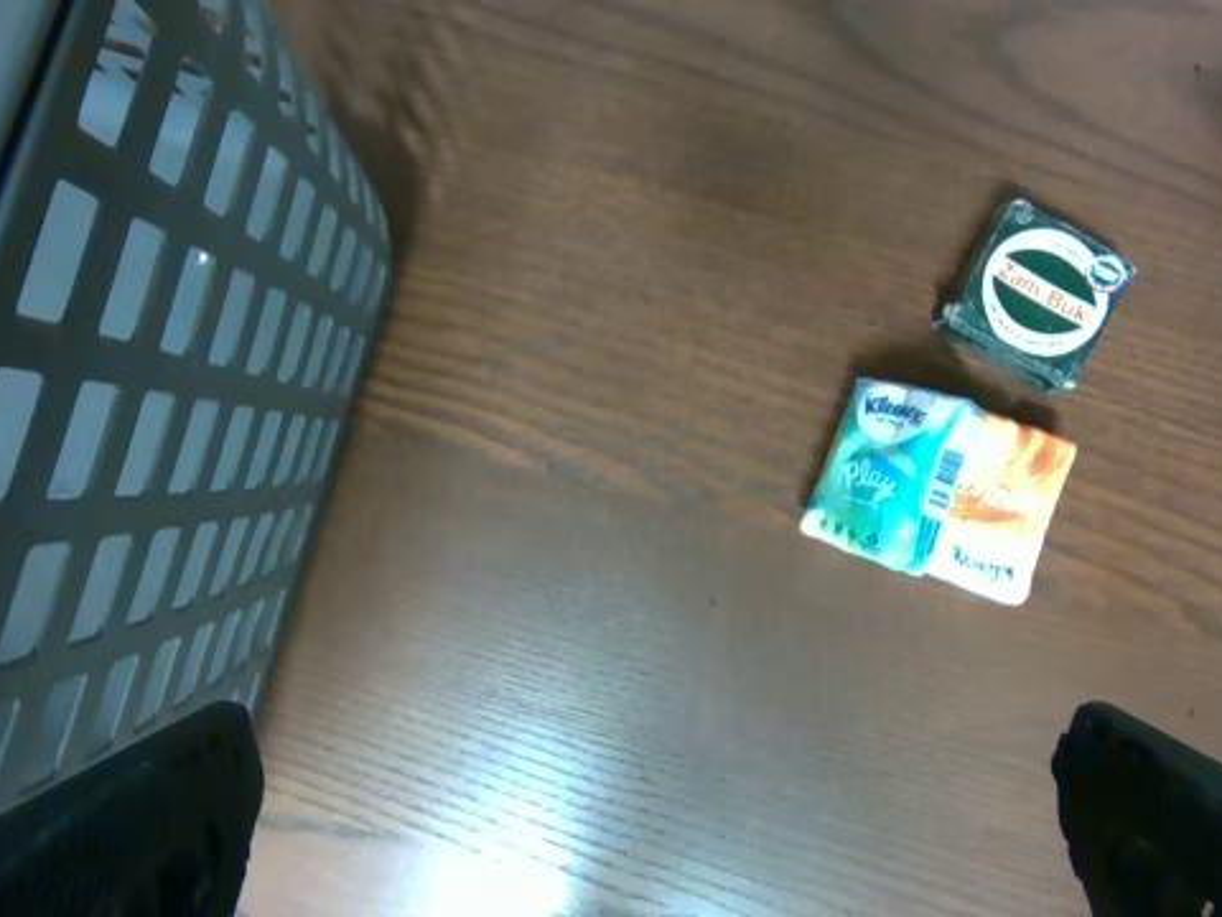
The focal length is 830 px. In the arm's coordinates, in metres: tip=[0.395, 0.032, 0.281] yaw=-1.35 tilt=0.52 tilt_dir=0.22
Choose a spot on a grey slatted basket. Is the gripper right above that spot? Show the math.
Grey slatted basket: pixel (59, 383)
Going straight down, the gripper lands at: (649, 574)
Error right in the image ≈ -0.119 m
Error up in the image ≈ 0.053 m
Image right, in the arm's axes = (cos(yaw), sin(yaw)) = (cos(-1.35), sin(-1.35)) = (0.219, -0.976)
Image up, in the arm's axes = (-sin(yaw), cos(yaw)) = (0.976, 0.219)
Move = error right * image right + error up * image up = -0.119 * (0.219, -0.976) + 0.053 * (0.976, 0.219) = (0.026, 0.128) m
Target = tip + move = (0.395, 0.032) + (0.026, 0.128) = (0.421, 0.160) m
Length of the move = sqrt(0.026^2 + 0.128^2) = 0.131 m
Lined up (within 0.02 m)? 0.131 >= 0.02, so no
